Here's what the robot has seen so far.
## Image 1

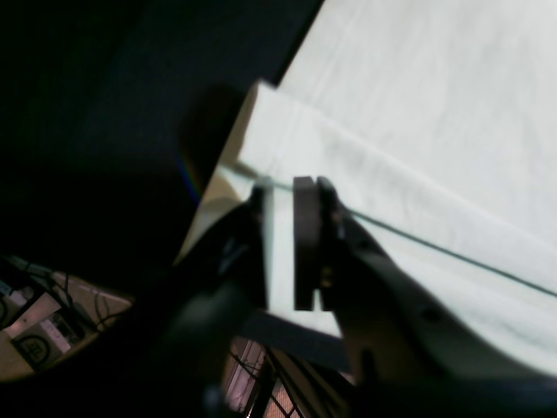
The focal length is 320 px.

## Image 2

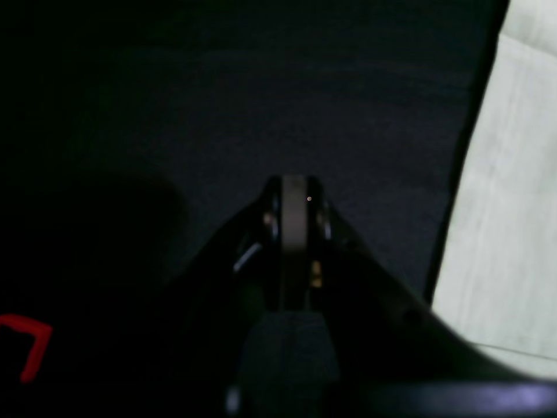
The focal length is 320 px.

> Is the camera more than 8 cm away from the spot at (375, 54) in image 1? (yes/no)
Yes.
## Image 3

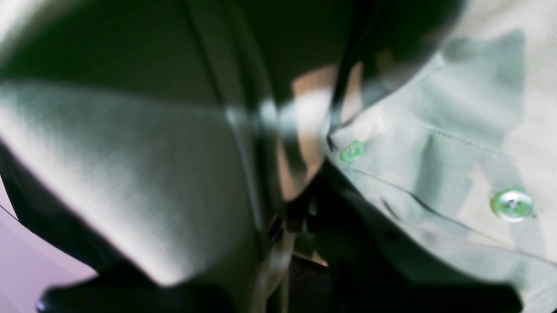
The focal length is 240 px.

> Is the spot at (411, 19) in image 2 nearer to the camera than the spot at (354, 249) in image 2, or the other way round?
That would be the spot at (354, 249) in image 2.
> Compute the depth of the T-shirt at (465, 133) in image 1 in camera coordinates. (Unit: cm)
18.5 cm from the camera.
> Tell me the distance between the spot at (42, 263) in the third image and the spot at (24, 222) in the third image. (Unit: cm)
approx 9.8 cm
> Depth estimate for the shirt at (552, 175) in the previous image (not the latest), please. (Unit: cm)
That's 17.1 cm.
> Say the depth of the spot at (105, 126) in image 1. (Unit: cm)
The camera is 13.4 cm from the spot at (105, 126) in image 1.
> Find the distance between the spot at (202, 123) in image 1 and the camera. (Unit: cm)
The depth is 14.4 cm.
